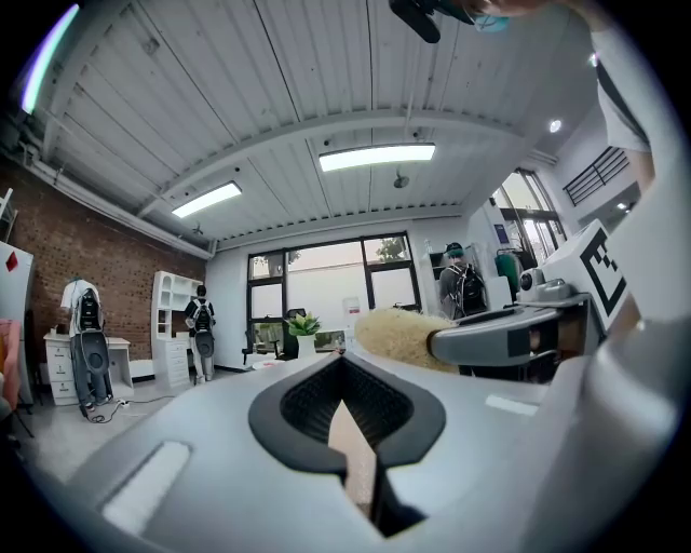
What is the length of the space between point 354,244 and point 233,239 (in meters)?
2.725

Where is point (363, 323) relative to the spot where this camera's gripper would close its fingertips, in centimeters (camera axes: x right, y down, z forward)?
(1.1, -1.0, 2.4)

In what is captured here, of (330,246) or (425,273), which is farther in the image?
(330,246)

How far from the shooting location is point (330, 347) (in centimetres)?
295.9

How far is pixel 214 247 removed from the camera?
3.195m

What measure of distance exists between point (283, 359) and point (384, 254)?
2.632 meters

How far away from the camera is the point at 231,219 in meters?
2.660

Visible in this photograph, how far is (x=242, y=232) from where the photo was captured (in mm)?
3170

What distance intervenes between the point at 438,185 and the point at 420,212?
67.3cm

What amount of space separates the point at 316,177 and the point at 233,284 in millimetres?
2759

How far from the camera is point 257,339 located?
10.078ft

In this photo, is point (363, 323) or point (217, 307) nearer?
point (363, 323)

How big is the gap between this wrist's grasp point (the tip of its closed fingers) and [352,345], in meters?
2.423

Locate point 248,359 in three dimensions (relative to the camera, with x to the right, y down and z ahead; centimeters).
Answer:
(-179.3, 169.1, 270.2)

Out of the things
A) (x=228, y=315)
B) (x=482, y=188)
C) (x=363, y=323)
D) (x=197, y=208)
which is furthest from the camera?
(x=228, y=315)

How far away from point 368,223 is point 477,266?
2.030 meters

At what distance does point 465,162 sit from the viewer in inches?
70.80

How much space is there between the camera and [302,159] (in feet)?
5.730

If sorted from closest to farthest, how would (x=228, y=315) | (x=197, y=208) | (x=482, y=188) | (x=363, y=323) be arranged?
(x=363, y=323) < (x=197, y=208) < (x=482, y=188) < (x=228, y=315)

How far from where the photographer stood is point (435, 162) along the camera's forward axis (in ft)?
6.160

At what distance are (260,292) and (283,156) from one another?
2664 millimetres

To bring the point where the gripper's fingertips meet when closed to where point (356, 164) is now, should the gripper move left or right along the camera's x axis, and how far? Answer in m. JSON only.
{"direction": "right", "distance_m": 0.159}

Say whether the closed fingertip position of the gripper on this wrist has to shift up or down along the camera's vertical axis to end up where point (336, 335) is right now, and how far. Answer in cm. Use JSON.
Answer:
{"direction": "down", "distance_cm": 115.2}

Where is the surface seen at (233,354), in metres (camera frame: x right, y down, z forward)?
(-2.209, 1.700, 2.786)

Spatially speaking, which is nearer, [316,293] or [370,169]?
[370,169]

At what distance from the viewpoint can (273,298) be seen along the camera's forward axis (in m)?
3.224

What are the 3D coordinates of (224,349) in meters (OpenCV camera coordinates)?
(-2.473, 1.630, 2.817)
